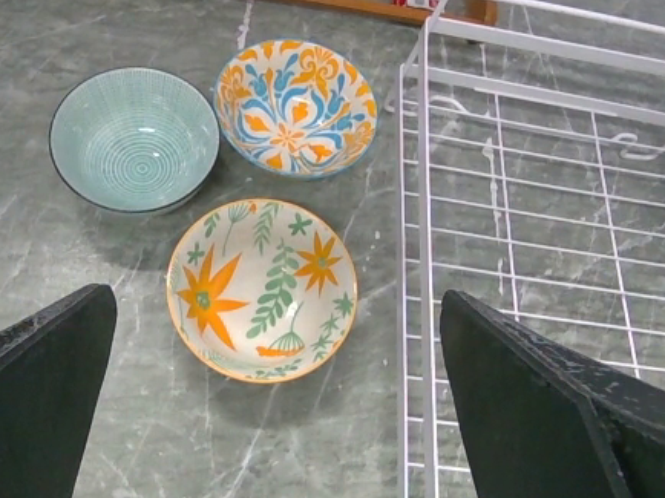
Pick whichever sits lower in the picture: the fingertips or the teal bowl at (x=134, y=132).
The fingertips.
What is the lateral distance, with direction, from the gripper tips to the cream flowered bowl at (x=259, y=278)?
0.7 inches left.
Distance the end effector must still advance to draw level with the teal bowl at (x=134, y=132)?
9.6 inches.
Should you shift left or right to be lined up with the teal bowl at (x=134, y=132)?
Left.
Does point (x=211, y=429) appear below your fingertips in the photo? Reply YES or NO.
YES.
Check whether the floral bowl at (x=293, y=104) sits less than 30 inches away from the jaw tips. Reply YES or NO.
YES.
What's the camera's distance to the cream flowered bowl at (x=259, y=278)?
16.7 inches.
